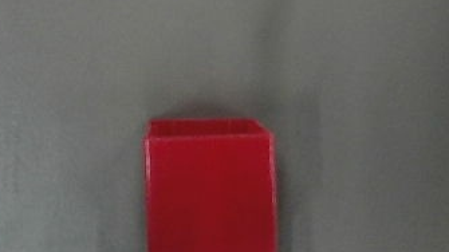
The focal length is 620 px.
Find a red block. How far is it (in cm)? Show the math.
Location: (208, 168)
Edge pixels: (147, 237), (276, 234)
Apparent size = √((276 - 147)² + (237 - 234)²) = 129 px
Real size ≈ 3.0 cm
Distance = focal length × real size / apparent size = 620 × 3.0 / 129 = 14.4 cm
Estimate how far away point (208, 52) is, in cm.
17.4
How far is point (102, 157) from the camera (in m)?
0.173
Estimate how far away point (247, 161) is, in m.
0.145
